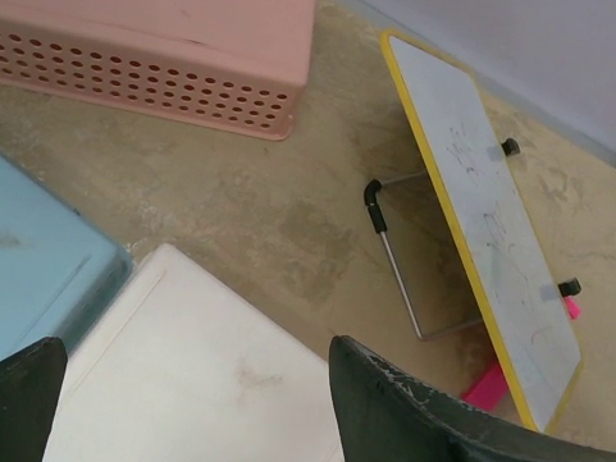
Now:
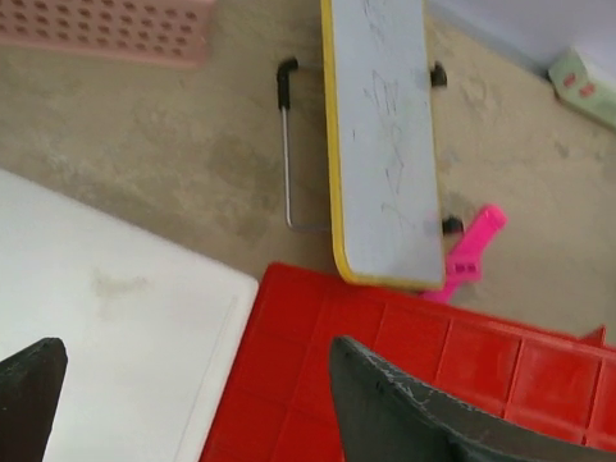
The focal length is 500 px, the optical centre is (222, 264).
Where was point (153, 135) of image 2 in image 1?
[234, 196]
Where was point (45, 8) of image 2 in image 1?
[156, 82]
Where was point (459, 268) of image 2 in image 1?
hidden
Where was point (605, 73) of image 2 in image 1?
out of view
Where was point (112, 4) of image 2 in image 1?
[214, 83]
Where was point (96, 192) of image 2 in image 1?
[177, 243]
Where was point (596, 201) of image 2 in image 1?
out of view
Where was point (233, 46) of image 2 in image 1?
[317, 123]
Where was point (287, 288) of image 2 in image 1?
hidden
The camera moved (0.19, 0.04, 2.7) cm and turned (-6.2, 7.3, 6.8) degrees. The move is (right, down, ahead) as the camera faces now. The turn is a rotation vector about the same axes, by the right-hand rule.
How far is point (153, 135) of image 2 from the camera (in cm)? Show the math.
In image 1: (234, 196)
Lens distortion: small
Without the rotation = (234, 196) rotated by (6.2, -7.3, -6.8) degrees = (158, 142)
Shift in y = 142 − 135 = 7 px, too small to triangulate
Estimated depth ≈ 40.8 cm
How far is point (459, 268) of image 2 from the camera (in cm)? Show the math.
In image 1: hidden, so can't triangulate
Estimated depth ≈ 47.2 cm
